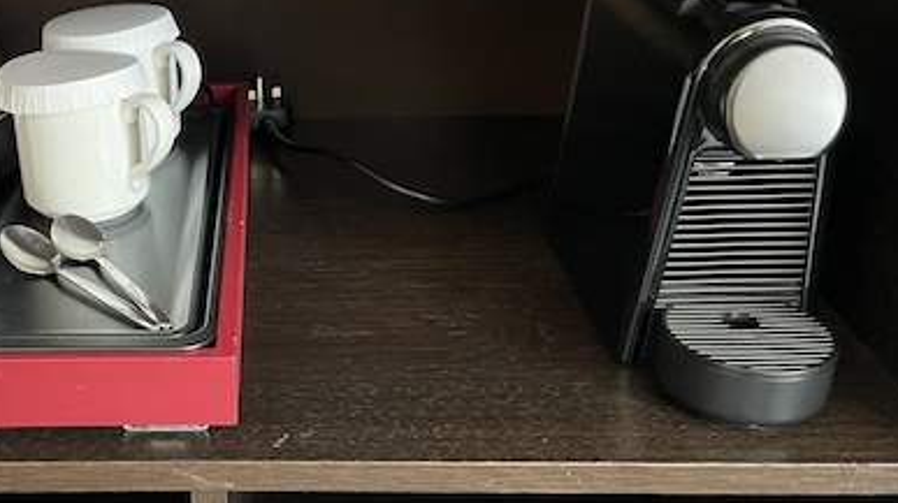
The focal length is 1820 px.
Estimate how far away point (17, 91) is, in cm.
106.3
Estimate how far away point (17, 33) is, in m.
1.37
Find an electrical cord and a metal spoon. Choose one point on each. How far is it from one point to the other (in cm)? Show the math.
Electrical cord: at (393, 184), depth ≈ 124.3 cm
Metal spoon: at (49, 260), depth ≈ 105.1 cm
Gap in the image plane ≈ 22.3 cm
Depth gap = 124.3 - 105.1 = 19.2 cm
Total distance = sqrt(gap in the image plane^2 + depth gap^2) = sqrt(22.3^2 + 19.2^2) = 29.4 cm
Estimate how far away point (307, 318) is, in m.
1.08
